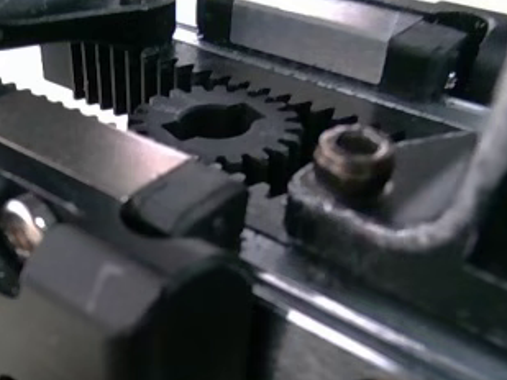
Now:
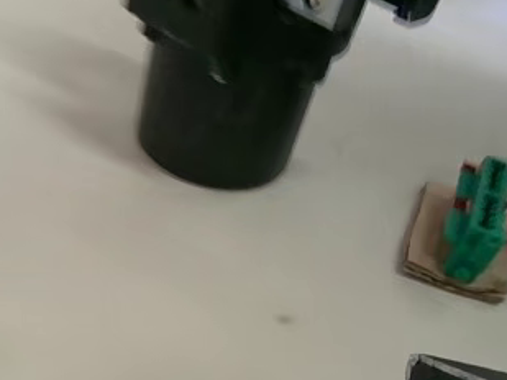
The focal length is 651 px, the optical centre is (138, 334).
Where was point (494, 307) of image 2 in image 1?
out of view
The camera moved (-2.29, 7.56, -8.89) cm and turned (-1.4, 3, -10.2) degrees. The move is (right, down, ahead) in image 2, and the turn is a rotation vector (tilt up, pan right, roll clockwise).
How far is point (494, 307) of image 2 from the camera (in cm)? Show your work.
Same point in image 1: out of view, so can't triangulate
Depth by eye ~ 16.3 cm
